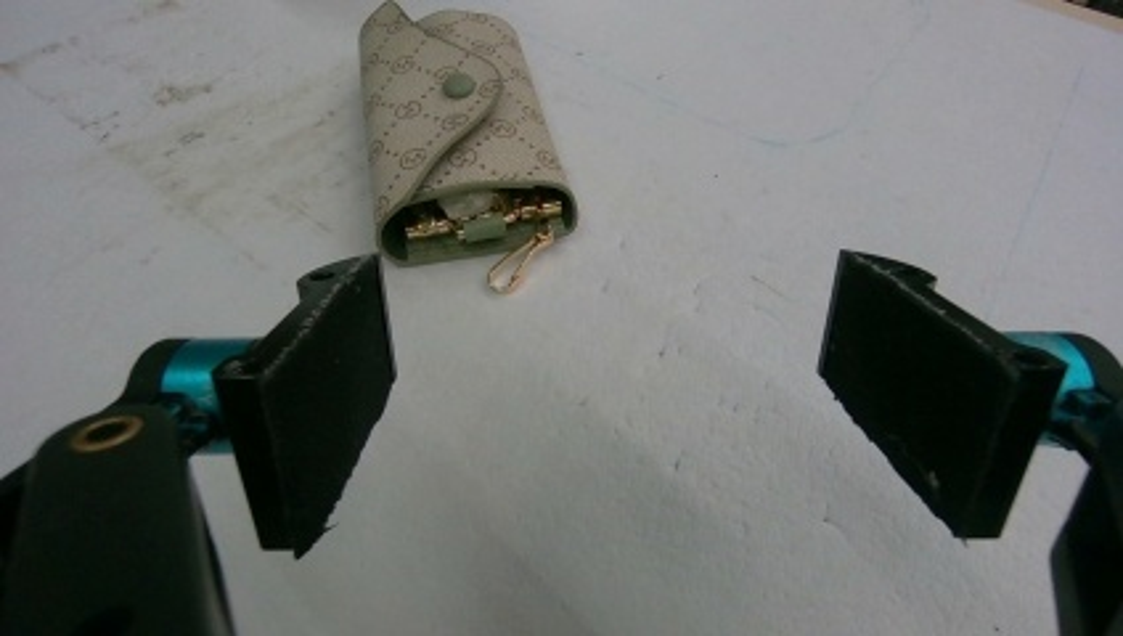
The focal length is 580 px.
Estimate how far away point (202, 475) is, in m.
0.13
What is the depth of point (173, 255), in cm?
17.6
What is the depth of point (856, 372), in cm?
10.0
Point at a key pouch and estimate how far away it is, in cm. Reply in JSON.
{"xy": [472, 197], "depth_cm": 17.1}
